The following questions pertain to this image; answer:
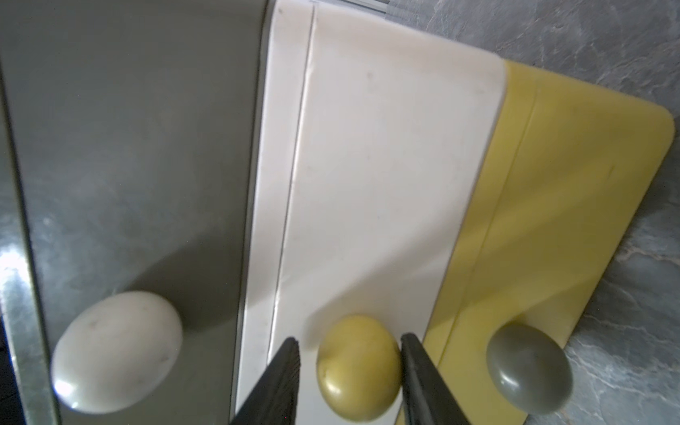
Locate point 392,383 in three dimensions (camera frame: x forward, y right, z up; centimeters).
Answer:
(8.6, 1.6, -4.9)

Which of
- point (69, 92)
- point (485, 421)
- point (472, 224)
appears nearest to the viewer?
point (69, 92)

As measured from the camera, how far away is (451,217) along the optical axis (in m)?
0.091

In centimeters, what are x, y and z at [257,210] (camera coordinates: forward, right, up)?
(8.3, -2.5, 0.1)

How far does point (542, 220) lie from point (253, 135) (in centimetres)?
10.2

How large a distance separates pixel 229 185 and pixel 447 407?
0.255 ft

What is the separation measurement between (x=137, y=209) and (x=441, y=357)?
11.9 centimetres

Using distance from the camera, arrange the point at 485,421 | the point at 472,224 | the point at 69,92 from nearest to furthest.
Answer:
1. the point at 69,92
2. the point at 472,224
3. the point at 485,421

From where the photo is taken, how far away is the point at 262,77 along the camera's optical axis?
0.071m

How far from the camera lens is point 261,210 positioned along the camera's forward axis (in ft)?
0.273

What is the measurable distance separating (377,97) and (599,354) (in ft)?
0.447

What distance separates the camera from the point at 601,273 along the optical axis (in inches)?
4.42

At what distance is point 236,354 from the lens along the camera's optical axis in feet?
0.334

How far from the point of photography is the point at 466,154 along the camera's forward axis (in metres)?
0.084

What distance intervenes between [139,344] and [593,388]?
0.170 m

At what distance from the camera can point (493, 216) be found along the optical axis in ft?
0.308

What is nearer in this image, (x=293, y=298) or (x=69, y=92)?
(x=69, y=92)

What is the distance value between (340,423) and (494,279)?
3.30 inches

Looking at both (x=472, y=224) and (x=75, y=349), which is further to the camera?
(x=472, y=224)

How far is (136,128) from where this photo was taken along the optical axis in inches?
2.81

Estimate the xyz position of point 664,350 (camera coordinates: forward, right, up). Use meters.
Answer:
(0.095, 0.113, -0.045)

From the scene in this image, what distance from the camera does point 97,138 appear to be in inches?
2.79
